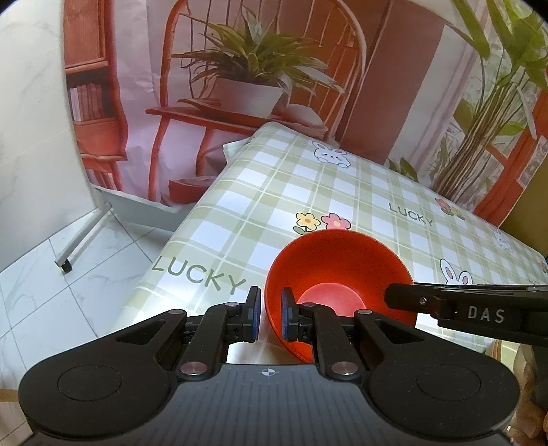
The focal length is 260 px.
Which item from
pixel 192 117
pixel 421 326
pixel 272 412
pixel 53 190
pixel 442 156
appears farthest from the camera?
pixel 53 190

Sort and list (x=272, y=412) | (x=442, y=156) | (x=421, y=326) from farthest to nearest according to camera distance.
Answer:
(x=442, y=156) > (x=421, y=326) > (x=272, y=412)

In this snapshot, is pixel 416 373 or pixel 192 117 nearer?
pixel 416 373

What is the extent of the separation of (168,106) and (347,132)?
0.433 metres

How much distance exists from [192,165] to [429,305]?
0.592m

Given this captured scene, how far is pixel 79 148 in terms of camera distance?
61.8 centimetres

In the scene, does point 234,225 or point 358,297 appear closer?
point 358,297

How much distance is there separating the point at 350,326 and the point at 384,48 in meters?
0.491

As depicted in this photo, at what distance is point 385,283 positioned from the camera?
0.633 feet

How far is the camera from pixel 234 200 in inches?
12.64

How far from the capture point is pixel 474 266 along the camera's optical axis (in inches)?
13.26

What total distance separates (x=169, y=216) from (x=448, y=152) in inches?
30.00

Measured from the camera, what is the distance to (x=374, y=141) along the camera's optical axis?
0.521 metres

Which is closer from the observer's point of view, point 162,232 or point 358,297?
point 358,297

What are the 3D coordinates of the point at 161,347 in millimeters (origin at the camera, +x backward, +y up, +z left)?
(-66, -35, 32)

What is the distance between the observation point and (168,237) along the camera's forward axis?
92.3 centimetres

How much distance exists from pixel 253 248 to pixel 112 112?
587 millimetres

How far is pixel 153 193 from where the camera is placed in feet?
2.150

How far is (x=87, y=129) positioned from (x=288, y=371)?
81.2 centimetres

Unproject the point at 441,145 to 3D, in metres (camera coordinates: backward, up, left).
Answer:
(-0.458, 0.192, -0.383)

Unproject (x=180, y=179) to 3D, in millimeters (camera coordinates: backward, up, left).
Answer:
(-616, 129, 229)

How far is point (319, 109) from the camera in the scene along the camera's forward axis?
1.644 feet

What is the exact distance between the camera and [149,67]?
45.3cm
